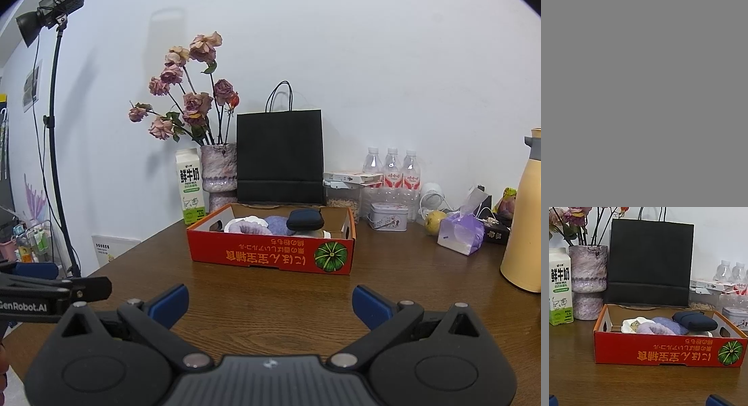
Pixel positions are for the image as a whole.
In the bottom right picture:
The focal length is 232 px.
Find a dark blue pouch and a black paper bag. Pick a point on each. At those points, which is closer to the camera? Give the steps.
Dark blue pouch: pixel (694, 320), depth ≈ 49.9 cm
Black paper bag: pixel (651, 263), depth ≈ 68.1 cm
Comparison: 49.9 < 68.1
Closer to the camera: dark blue pouch
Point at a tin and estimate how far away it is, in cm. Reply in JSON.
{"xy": [739, 318], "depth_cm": 71.9}
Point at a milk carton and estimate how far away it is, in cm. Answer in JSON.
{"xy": [558, 286], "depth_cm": 65.5}
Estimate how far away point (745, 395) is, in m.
0.384
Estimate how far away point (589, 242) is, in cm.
75.2
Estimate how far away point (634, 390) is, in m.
0.396
